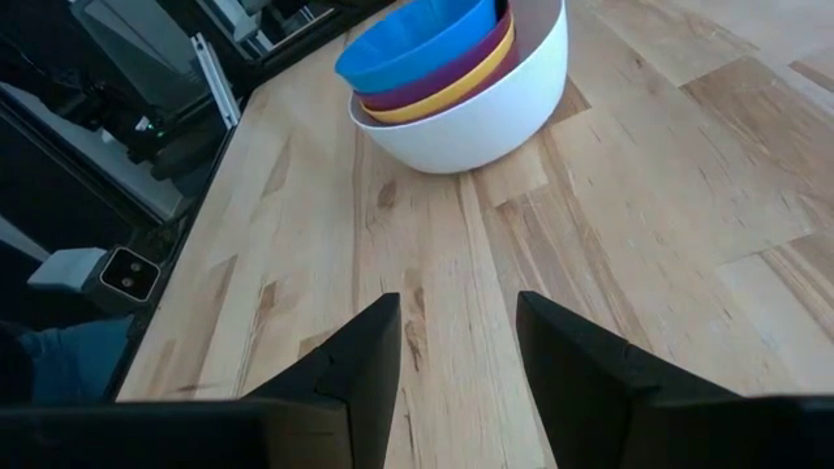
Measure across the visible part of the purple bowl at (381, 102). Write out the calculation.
True size ≈ 9.4 cm
Opposite edges: (369, 107), (507, 30)
Apparent size = sqrt((507 - 369)^2 + (107 - 30)^2) = 158 px
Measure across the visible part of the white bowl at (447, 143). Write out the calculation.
True size ≈ 12.3 cm
Opposite edges: (388, 150), (567, 41)
Apparent size = sqrt((567 - 388)^2 + (150 - 41)^2) = 210 px
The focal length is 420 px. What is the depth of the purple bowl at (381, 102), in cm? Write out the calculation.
Depth = focal length * true size / apparent size = 420 * 9.4 / 158 = 25.0 cm
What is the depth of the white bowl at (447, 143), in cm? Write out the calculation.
Depth = focal length * true size / apparent size = 420 * 12.3 / 210 = 24.6 cm
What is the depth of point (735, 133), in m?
0.21
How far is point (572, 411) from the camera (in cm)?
7.5
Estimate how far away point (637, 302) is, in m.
0.18
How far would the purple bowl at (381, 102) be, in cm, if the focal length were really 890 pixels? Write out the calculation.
Depth = focal length * true size / apparent size = 890 * 9.4 / 158 = 52.9 cm
